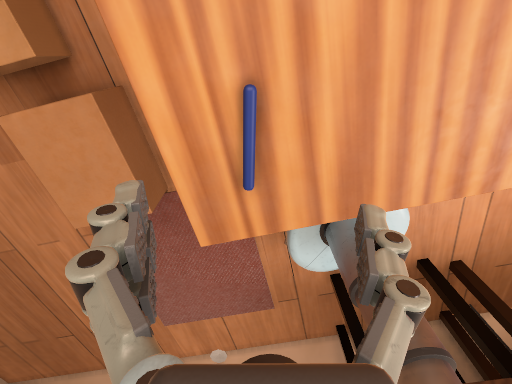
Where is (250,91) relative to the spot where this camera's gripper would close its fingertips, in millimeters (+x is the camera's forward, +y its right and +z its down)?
(102, -5, -113)

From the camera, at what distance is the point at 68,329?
1.686m

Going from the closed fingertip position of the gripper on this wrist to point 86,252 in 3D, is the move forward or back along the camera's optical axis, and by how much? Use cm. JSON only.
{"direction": "back", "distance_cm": 6.3}

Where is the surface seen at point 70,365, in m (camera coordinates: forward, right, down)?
(1.897, -1.408, 1.317)

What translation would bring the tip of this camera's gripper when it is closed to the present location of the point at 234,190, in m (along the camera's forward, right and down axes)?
(0.171, -0.027, -0.016)

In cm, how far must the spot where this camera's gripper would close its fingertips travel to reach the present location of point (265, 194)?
17.5

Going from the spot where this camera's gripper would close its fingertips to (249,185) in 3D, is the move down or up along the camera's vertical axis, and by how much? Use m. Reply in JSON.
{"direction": "up", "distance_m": 0.021}

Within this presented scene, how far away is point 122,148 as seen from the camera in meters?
0.878

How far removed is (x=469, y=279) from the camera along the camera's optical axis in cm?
132.5

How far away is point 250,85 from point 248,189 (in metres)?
0.115

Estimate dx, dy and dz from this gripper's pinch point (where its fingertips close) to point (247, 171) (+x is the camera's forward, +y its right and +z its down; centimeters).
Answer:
(14.3, -0.9, -3.7)

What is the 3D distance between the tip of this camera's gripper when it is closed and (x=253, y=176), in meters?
0.152

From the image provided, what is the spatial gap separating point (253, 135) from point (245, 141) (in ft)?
0.036

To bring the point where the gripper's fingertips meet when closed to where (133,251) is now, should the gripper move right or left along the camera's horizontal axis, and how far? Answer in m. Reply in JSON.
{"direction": "left", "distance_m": 0.043}

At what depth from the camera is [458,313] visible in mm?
1151

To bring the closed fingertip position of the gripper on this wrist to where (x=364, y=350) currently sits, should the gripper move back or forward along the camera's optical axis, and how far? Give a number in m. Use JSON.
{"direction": "back", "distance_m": 0.074}

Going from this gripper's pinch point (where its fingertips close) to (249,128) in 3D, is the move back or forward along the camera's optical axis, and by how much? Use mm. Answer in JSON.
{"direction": "forward", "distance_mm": 119}

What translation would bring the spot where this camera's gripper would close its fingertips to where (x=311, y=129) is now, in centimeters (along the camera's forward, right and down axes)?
(13.5, 6.3, -8.4)

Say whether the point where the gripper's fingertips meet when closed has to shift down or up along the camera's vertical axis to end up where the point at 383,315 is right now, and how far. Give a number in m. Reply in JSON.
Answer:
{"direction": "down", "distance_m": 0.026}
